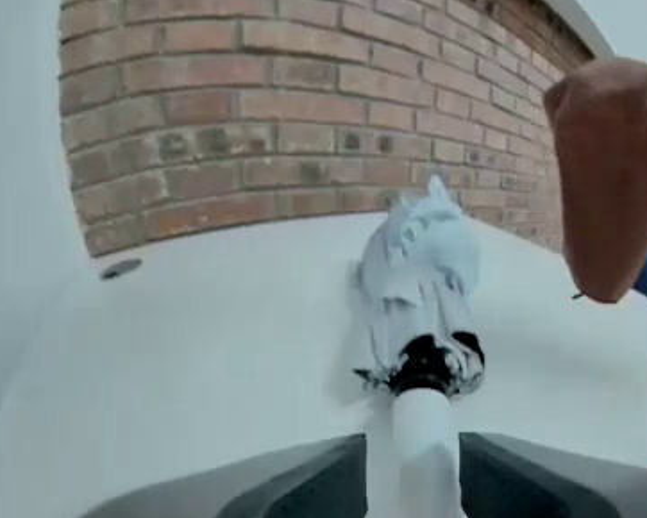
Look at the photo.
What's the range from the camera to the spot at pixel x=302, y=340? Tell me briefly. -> Looks like 9.3 in.
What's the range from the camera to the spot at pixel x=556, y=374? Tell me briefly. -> Looks like 6.0 in.
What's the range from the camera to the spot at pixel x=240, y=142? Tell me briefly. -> Looks like 19.9 in.
